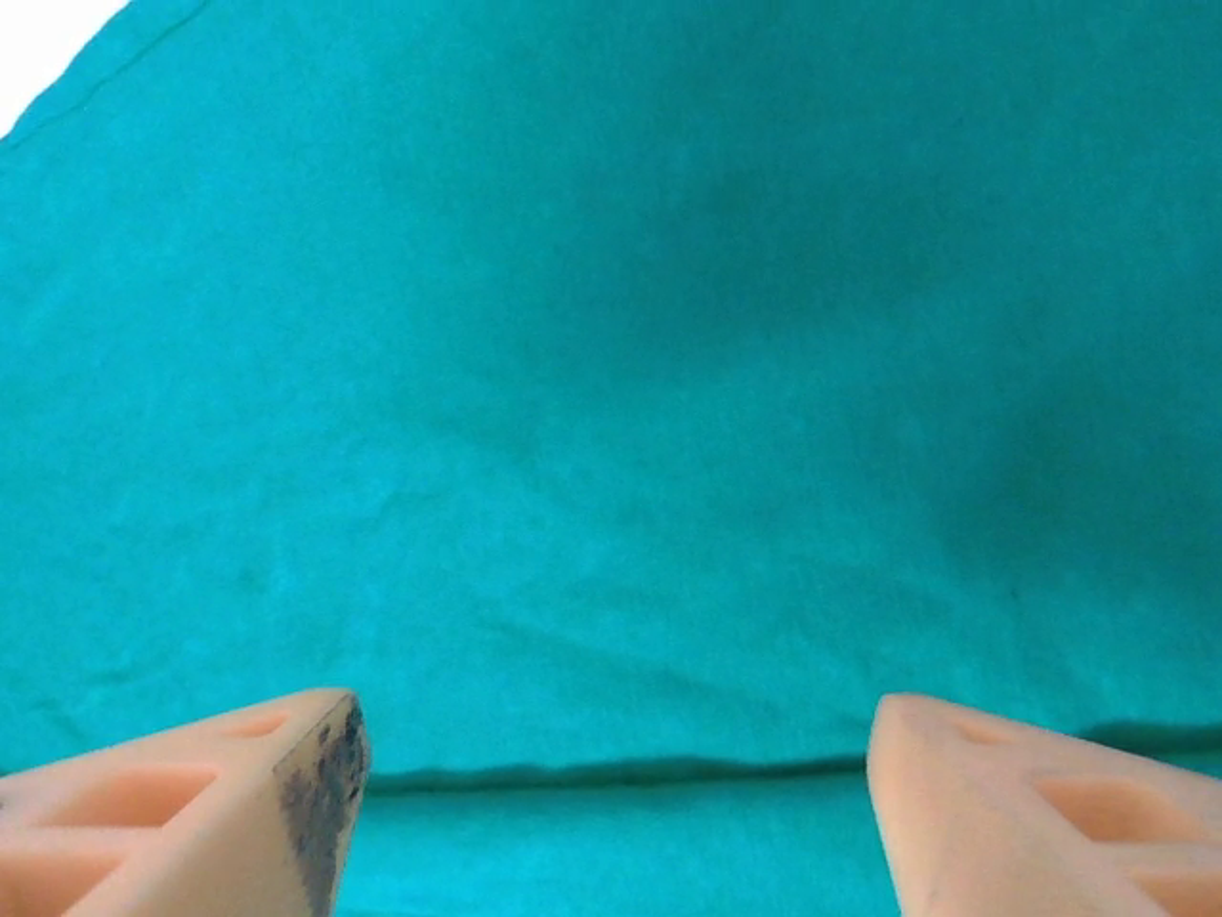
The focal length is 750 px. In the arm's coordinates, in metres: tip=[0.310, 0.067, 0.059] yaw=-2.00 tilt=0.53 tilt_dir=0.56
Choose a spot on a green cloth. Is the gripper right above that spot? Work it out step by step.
Green cloth: pixel (608, 386)
Where the gripper would land: (731, 602)
Gap right in the picture: about -0.024 m
Gap up in the picture: about 0.038 m
Picture right, in the arm's axes = (cos(yaw), sin(yaw)) = (cos(-2.00), sin(-2.00)) = (-0.416, -0.909)
Picture up, in the arm's axes = (-sin(yaw), cos(yaw)) = (0.909, -0.416)
Move = gap right * picture right + gap up * picture up = -0.024 * (-0.416, -0.909) + 0.038 * (0.909, -0.416) = (0.045, 0.006) m
Target = tip + move = (0.310, 0.067) + (0.045, 0.006) = (0.355, 0.073) m
Distance to move = sqrt(0.045^2 + 0.006^2) = 0.045 m
Lined up (within 0.02 m)? 0.045 >= 0.02, so no
